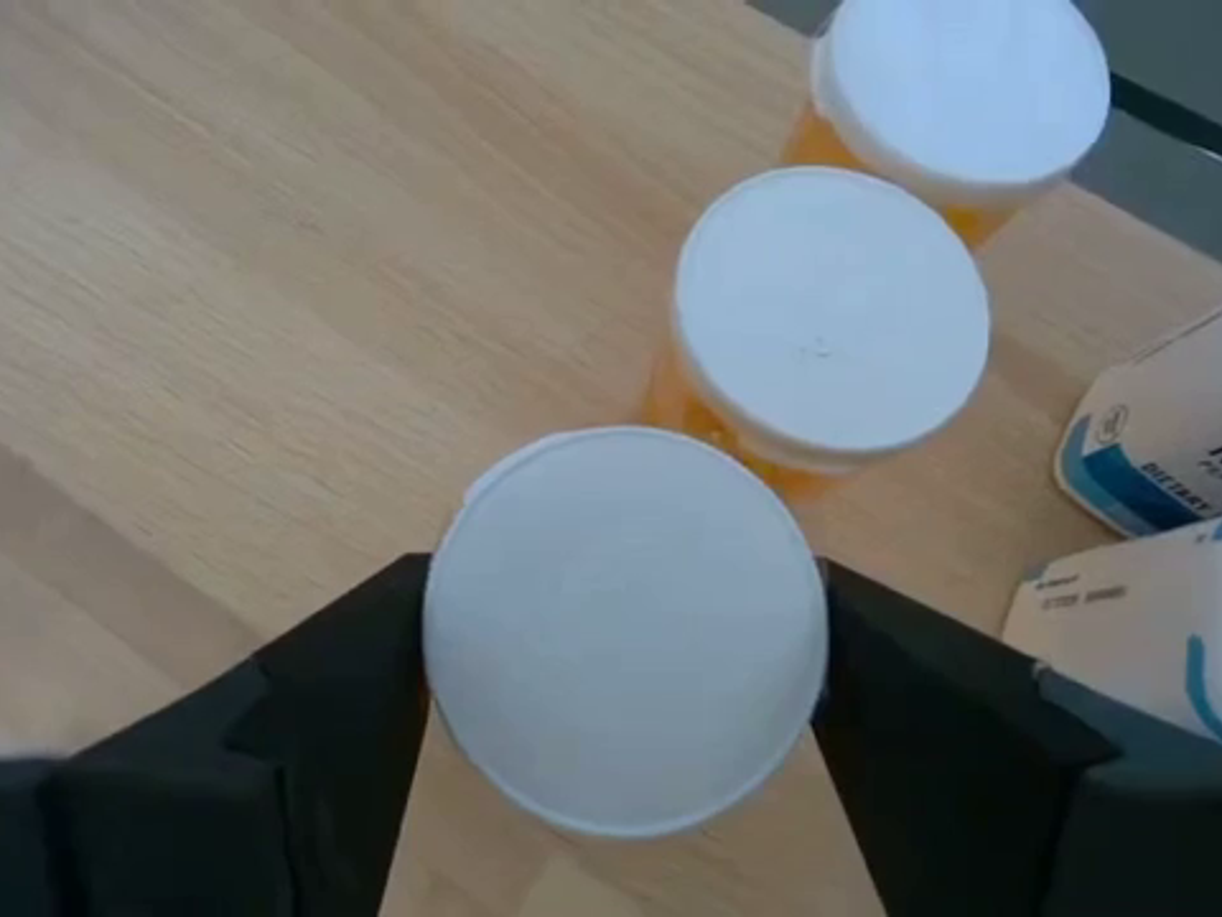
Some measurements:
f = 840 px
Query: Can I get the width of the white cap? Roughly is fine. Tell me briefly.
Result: Somewhere near 4 cm.
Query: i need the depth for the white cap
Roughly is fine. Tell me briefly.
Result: Roughly 9 cm from the viewpoint.
